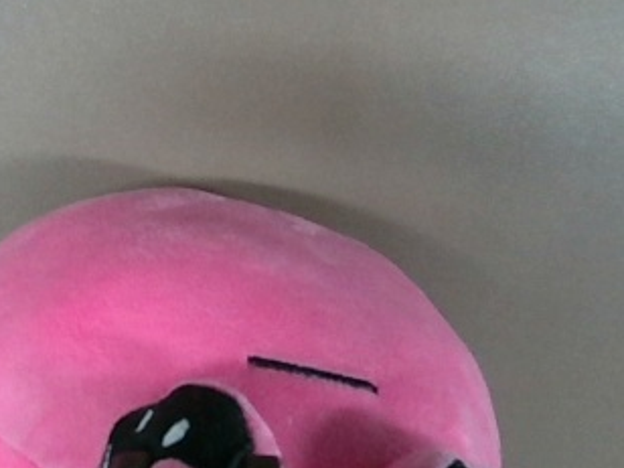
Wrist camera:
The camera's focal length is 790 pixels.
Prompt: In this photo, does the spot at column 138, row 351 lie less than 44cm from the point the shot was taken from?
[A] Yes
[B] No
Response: A

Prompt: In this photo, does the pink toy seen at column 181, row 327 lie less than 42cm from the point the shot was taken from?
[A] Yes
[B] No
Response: A

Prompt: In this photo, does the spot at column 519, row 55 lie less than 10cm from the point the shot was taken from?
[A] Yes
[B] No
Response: B

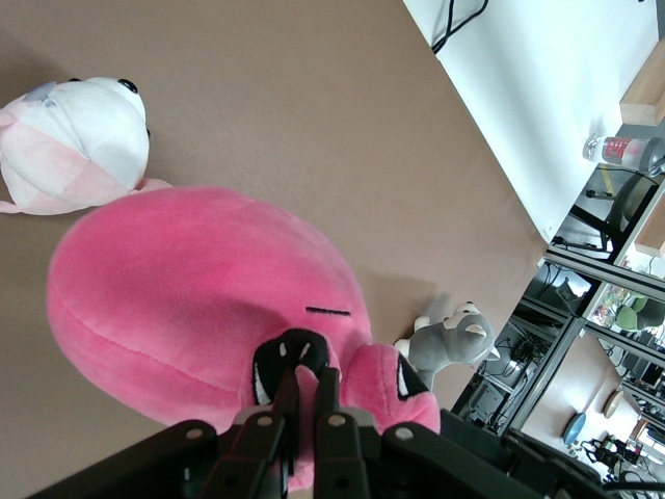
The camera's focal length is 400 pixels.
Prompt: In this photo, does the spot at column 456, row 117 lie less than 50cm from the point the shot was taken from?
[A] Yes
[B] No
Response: B

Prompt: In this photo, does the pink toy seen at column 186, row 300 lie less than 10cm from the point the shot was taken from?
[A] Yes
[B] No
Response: B

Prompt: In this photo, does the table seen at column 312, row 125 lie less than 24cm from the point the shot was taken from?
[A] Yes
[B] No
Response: B

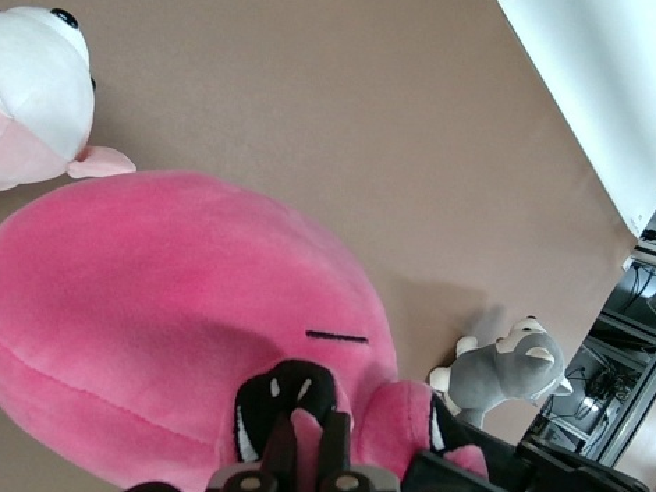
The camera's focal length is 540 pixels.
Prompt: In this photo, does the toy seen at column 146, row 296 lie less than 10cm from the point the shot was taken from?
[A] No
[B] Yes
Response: A

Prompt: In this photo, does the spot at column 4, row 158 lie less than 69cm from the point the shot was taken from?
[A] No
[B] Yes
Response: B

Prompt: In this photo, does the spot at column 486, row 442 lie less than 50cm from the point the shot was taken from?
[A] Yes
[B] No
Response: A

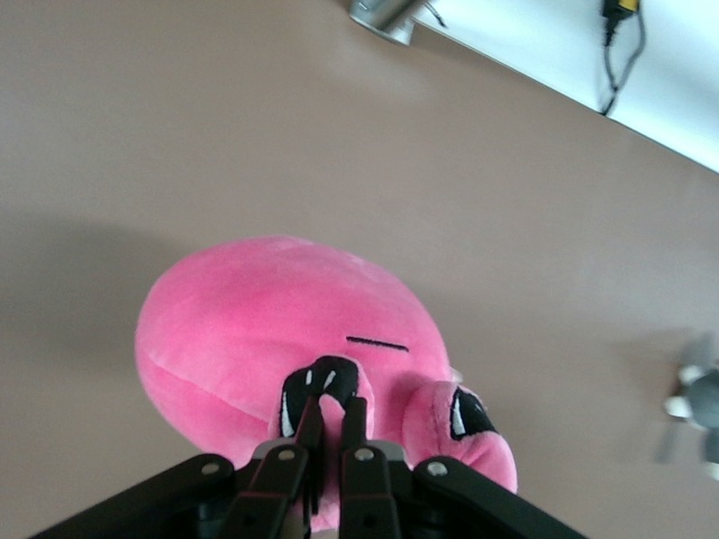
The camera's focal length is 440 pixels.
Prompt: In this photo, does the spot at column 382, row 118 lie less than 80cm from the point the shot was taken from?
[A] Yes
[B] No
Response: A

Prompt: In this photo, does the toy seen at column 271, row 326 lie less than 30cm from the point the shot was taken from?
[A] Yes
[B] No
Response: A

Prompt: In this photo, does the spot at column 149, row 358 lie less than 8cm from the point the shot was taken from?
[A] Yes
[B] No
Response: B

